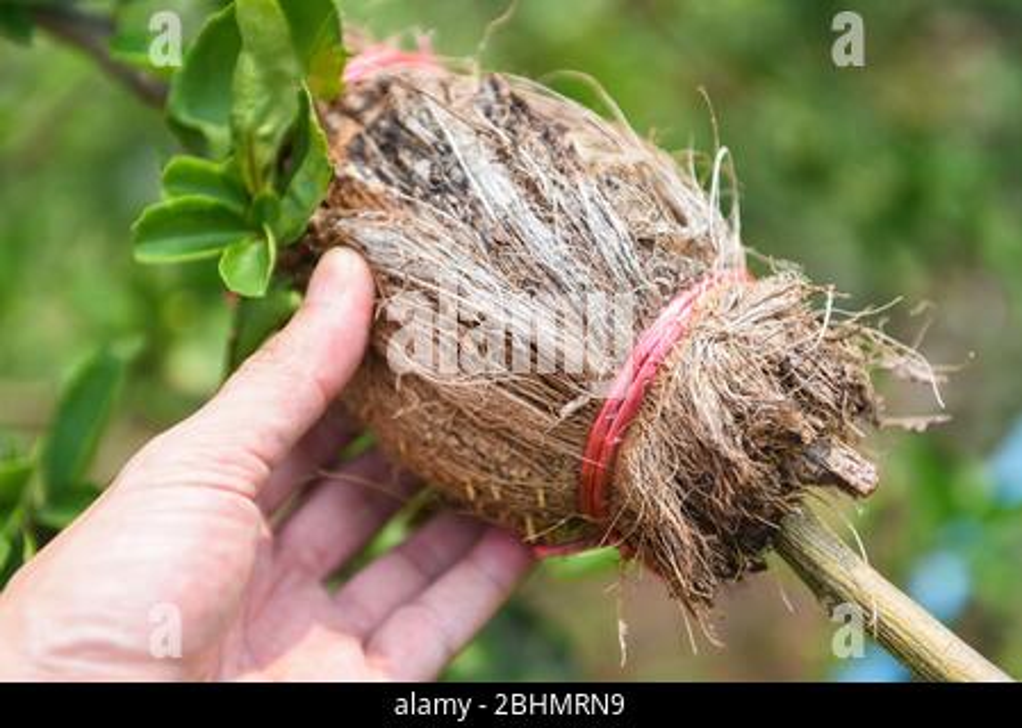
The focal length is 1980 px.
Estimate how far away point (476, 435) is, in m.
0.49
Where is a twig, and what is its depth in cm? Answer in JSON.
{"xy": [879, 604], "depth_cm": 45.6}
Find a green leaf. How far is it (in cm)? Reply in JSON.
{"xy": [80, 419], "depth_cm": 54.8}
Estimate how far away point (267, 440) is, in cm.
48.5
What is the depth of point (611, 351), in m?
0.47
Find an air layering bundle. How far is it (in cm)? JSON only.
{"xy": [536, 274], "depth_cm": 47.5}
